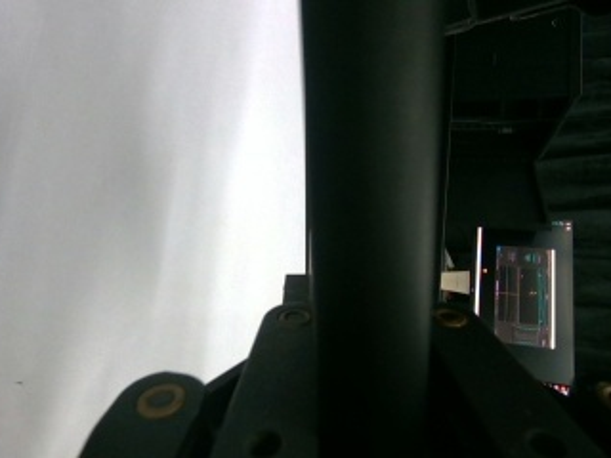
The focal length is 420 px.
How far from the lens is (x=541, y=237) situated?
1474 millimetres

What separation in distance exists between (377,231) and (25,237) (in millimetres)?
116

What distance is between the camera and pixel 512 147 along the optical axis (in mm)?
1872

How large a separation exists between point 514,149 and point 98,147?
2040 mm

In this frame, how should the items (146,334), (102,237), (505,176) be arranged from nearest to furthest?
(102,237) < (146,334) < (505,176)

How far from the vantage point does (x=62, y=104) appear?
0.13 m

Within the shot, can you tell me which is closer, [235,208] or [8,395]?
[8,395]

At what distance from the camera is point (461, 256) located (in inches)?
60.58

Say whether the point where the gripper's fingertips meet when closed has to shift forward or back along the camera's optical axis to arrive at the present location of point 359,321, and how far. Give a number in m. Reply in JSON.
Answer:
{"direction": "back", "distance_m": 0.063}

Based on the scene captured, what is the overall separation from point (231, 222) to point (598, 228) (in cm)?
233.3

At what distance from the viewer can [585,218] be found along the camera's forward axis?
2.03 metres

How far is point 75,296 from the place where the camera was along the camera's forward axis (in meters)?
0.14

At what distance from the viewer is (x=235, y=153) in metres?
0.23

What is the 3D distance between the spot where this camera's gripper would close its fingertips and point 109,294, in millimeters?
92

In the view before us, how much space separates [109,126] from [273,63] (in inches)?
6.05

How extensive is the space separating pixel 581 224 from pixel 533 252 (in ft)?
2.68

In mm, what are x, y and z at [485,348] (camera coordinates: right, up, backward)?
(29, -19, -65)

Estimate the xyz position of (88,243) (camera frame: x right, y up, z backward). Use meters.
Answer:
(-0.073, -0.005, -0.142)

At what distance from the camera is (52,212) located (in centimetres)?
12.8

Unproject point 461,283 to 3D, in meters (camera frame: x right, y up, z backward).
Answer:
(0.484, -0.169, -1.278)

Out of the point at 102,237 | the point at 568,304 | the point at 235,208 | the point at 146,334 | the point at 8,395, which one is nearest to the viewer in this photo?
the point at 8,395

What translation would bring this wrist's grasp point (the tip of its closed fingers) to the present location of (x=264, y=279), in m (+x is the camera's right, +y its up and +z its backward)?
(-0.038, -0.027, -0.164)

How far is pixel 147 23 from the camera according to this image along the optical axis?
161 millimetres

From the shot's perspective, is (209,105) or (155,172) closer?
(155,172)

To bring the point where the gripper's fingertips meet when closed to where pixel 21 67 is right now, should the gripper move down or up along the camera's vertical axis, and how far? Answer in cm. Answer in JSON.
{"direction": "up", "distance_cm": 5.1}

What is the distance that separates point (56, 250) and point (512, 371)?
129 mm

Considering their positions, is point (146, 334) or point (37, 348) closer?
point (37, 348)
